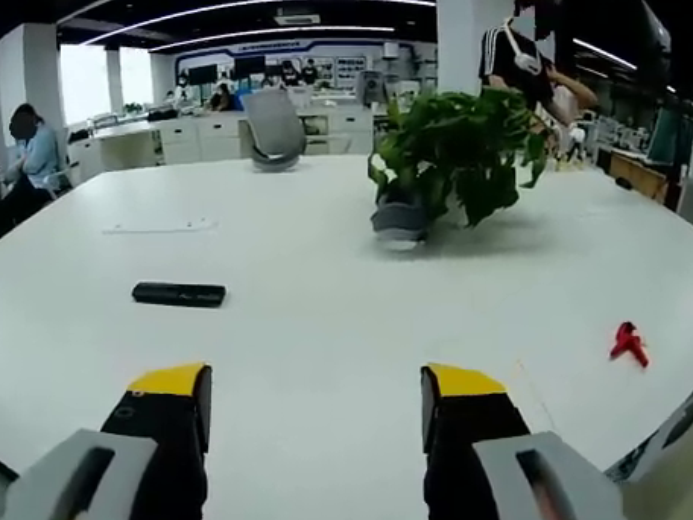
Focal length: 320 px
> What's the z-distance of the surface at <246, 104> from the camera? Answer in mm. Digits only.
1527
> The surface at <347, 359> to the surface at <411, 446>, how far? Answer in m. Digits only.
0.127
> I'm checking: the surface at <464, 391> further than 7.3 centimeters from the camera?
yes
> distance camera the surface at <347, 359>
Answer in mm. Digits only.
349
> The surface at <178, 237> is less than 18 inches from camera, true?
no
